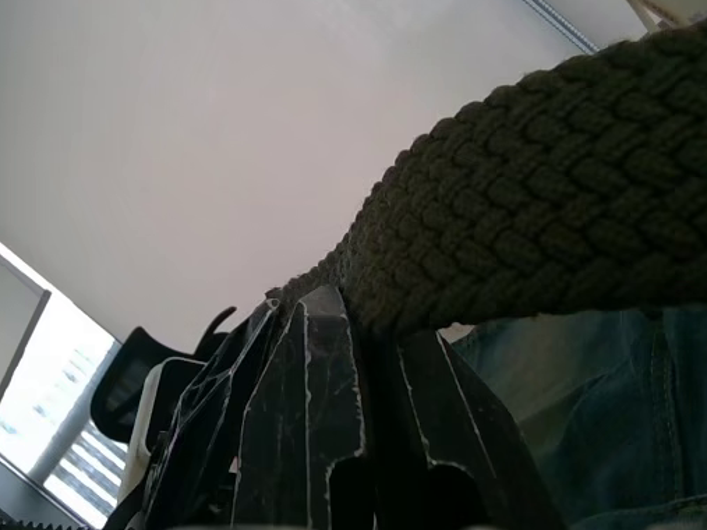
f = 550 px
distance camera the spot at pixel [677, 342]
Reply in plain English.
From where the picture was taken, the spot at pixel [677, 342] is about 274 mm away.

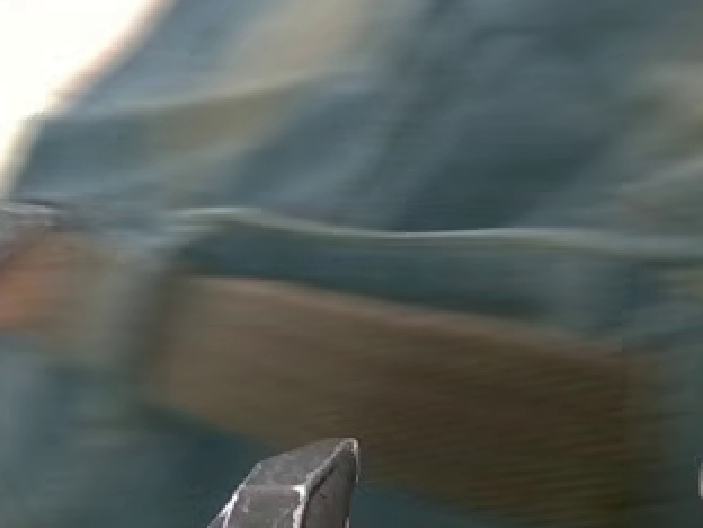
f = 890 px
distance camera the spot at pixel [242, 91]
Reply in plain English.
From where the picture was taken, the spot at pixel [242, 91] is about 381 mm away.

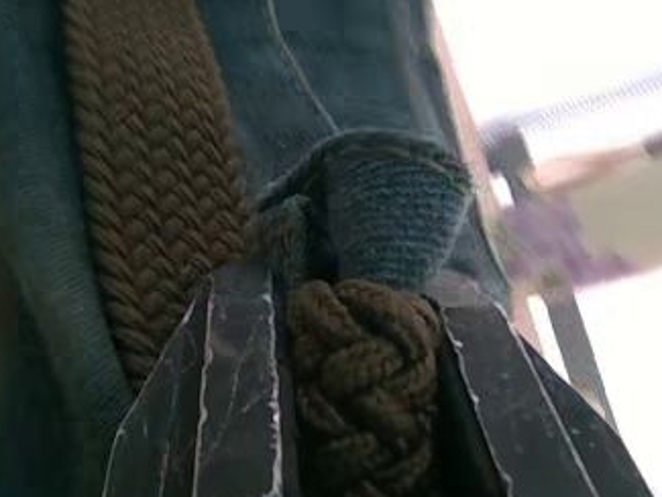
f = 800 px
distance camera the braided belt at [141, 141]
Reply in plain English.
From where the picture was taken, the braided belt at [141, 141] is about 118 mm away.

